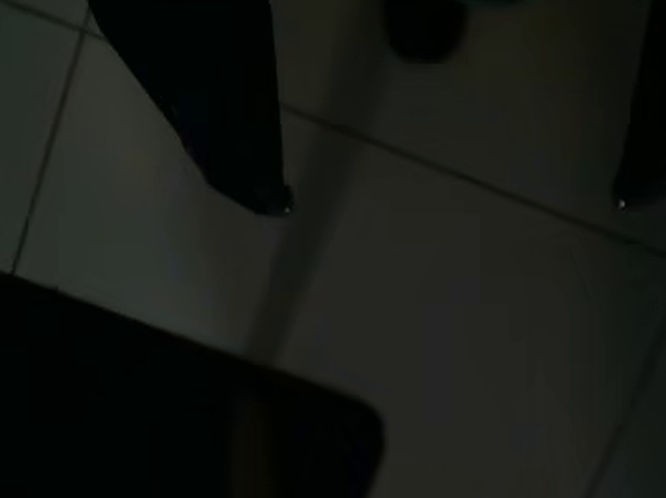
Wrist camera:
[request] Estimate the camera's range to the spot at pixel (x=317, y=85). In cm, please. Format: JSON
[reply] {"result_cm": 67.0}
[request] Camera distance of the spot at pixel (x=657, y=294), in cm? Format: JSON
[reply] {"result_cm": 66.5}
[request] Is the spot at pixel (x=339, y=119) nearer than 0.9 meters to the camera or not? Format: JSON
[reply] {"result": true}
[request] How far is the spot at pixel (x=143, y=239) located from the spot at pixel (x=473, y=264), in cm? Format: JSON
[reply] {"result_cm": 30.6}
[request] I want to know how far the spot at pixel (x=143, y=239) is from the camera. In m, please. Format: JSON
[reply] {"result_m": 0.713}
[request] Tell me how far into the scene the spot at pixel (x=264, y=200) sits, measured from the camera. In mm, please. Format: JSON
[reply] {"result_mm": 105}
